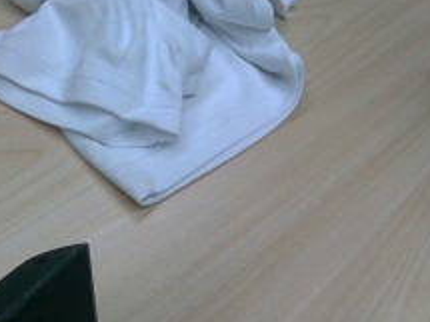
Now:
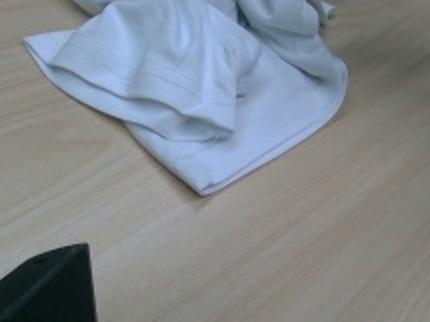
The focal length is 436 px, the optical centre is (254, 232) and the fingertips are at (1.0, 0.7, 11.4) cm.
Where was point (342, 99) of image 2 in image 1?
[299, 96]
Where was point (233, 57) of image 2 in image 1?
[178, 55]
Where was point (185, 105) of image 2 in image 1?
[125, 109]
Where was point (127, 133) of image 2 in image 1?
[63, 140]
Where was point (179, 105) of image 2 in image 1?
[118, 109]
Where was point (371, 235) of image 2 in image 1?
[327, 240]
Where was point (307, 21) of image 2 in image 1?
[260, 14]
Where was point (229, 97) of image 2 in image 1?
[173, 98]
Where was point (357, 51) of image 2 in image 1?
[319, 43]
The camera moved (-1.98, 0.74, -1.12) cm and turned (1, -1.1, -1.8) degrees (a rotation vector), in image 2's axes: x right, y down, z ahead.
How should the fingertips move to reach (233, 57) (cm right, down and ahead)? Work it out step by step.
In image 1: (178, 55)
Lens distortion: small
Corrected for the turn = (178, 55) rotated by (-1, 1.1, 1.8) degrees = (193, 62)
Parallax in x = 193 - 233 = -40 px
Pixels from centre = 193 - 254 = -61 px
Depth = (focal length * move right - pixels from centre * move ahead) / parallax = (436 * (-1.98) - (-61) * (-1.12)) / (-40) = (-863.28 - 68.32) / (-40) = -931.6 / (-40) = 23.3 cm
Right of the camera = (x - centre x) * depth / focal length = (233 - 254) * 23.3 / 436 = -1.1 cm
Down from the camera = (y - centre y) * depth / focal length = (57 - 232) * 23.3 / 436 = -9.4 cm
From the fingertips = (right, down, depth) - fingertips = (-1.1, -9.4, 23.3) - (1.0, 0.7, 11.4) = (-2.1, -10.1, 11.9) cm
Between the fingers? no
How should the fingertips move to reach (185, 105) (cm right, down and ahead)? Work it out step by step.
In image 1: (125, 109)
Lens distortion: small
Corrected for the turn = (125, 109) rotated by (-1, 1.1, 1.8) degrees = (138, 114)
Parallax in x = 138 - 185 = -47 px
Pixels from centre = 138 - 254 = -116 px
Depth = (focal length * move right - pixels from centre * move ahead) / parallax = (436 * (-1.98) - (-116) * (-1.12)) / (-47) = (-863.28 - 129.92) / (-47) = -993.2 / (-47) = 21.1 cm
Right of the camera = (x - centre x) * depth / focal length = (185 - 254) * 21.1 / 436 = -3.3 cm
Down from the camera = (y - centre y) * depth / focal length = (105 - 232) * 21.1 / 436 = -6.1 cm
From the fingertips = (right, down, depth) - fingertips = (-3.3, -6.1, 21.1) - (1.0, 0.7, 11.4) = (-4.3, -6.8, 9.7) cm
Between the fingers? no
